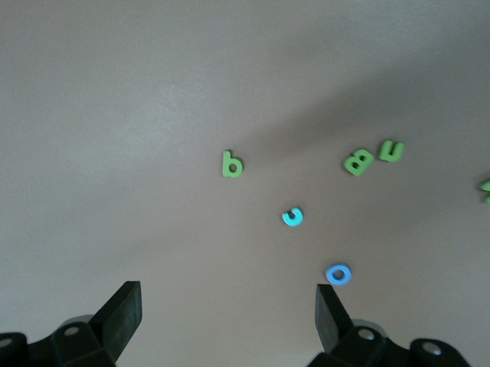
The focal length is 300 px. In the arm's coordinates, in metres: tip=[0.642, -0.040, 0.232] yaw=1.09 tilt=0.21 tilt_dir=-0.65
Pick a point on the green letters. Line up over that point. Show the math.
Green letters: at (232, 164)
Going straight down, the gripper lands at: (245, 182)
Gap right in the picture ~ -0.016 m
Gap up in the picture ~ 0.023 m
Picture right, in the arm's axes = (cos(yaw), sin(yaw)) = (cos(1.09), sin(1.09)) = (0.462, 0.887)
Picture up, in the arm's axes = (-sin(yaw), cos(yaw)) = (-0.887, 0.462)
Move = gap right * picture right + gap up * picture up = -0.016 * (0.462, 0.887) + 0.023 * (-0.887, 0.462) = (-0.028, -0.004) m
New position = tip + move = (0.642, -0.040) + (-0.028, -0.004) = (0.614, -0.044) m
Distance to move = sqrt((-0.028)**2 + (-0.004)**2) = 0.028 m
Lined up to begin with (within 0.02 m)? 0.028 >= 0.02, so no
